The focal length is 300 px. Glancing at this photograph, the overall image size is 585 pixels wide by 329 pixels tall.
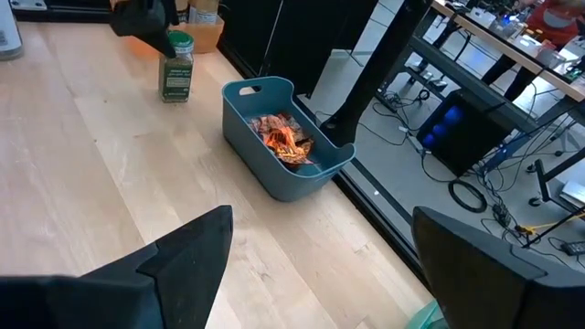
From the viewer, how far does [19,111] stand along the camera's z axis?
38.7cm

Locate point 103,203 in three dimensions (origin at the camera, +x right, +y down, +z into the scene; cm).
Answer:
(-22.6, 4.4, 34.7)

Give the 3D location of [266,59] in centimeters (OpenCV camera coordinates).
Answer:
(-16.2, -62.4, 173.2)

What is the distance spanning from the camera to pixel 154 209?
36.5 centimetres

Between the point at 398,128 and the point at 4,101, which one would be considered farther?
the point at 398,128

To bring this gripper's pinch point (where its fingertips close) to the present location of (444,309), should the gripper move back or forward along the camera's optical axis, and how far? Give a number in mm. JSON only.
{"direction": "back", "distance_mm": 22}

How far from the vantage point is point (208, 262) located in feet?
0.270

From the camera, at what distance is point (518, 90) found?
8.575 feet

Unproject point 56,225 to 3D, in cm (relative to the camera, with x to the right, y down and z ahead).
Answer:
(-25.5, 6.4, 31.3)

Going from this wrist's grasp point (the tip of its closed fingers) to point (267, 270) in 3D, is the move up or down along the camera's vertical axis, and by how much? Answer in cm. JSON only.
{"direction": "down", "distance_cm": 11.1}

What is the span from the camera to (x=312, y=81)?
2.222 metres

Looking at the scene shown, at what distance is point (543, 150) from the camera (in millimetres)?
2942

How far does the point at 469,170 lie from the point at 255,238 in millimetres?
2468

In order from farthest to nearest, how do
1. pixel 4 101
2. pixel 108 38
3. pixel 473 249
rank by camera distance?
1. pixel 108 38
2. pixel 4 101
3. pixel 473 249

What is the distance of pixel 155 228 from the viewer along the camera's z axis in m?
0.350

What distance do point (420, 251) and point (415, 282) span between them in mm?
383

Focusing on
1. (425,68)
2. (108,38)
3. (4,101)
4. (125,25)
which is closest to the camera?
(125,25)

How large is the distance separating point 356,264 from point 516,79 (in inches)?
129.50

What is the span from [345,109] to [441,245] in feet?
6.207

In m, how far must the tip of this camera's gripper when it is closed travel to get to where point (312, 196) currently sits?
0.362

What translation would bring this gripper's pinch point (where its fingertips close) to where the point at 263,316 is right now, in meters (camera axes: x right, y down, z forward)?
(-0.044, 0.150, 0.219)

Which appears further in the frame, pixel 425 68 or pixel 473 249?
pixel 425 68

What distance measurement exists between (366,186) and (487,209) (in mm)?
1029

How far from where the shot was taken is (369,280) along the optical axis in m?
0.405

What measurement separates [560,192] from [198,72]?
3072mm

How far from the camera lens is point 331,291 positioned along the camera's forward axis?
1.230 ft

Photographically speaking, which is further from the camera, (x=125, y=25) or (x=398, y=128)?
(x=398, y=128)
